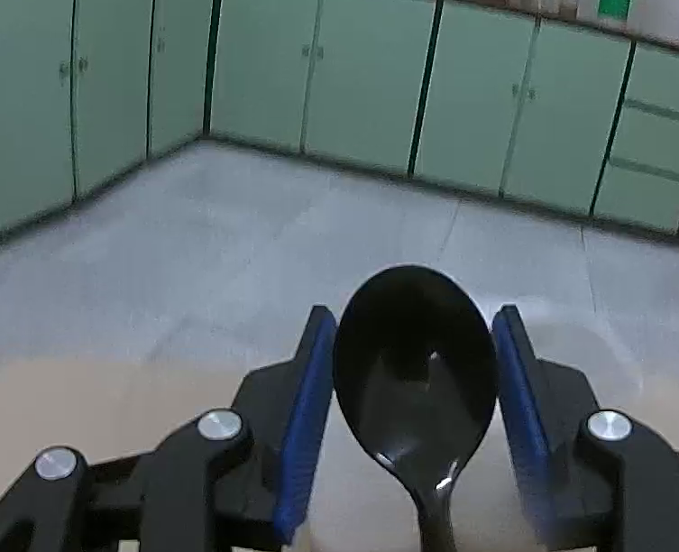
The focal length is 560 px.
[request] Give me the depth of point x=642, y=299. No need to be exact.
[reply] 1543 mm
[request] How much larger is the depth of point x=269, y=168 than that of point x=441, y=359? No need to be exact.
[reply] 2088 mm
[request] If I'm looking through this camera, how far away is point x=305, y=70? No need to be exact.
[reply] 2098 mm
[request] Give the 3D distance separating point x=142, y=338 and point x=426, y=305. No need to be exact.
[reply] 1170 mm
